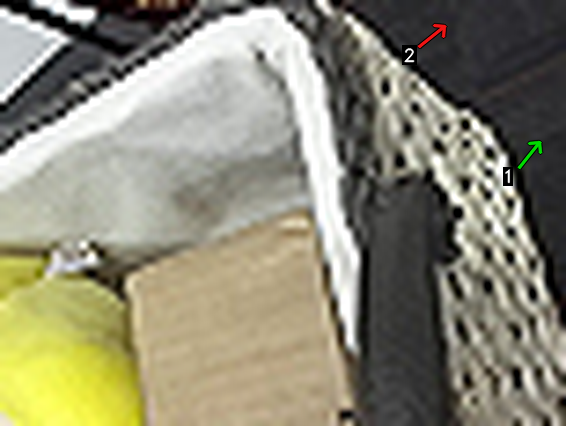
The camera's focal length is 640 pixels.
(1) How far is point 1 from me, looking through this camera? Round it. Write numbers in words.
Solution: ninety centimetres
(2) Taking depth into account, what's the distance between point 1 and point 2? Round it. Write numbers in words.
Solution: twenty-seven centimetres
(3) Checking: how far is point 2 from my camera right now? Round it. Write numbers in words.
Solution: one hundred four centimetres
